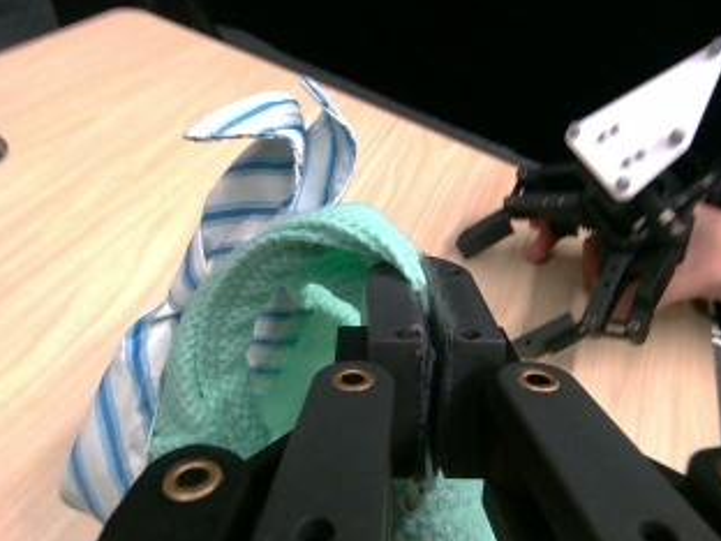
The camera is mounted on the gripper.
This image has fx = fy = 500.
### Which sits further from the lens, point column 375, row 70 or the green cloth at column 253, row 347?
Point column 375, row 70

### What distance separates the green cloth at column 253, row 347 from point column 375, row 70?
98.5 centimetres

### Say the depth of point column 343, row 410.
6.4 centimetres

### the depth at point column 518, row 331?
32.9 centimetres

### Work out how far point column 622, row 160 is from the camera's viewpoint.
25.0 centimetres

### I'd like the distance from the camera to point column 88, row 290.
28.6 centimetres

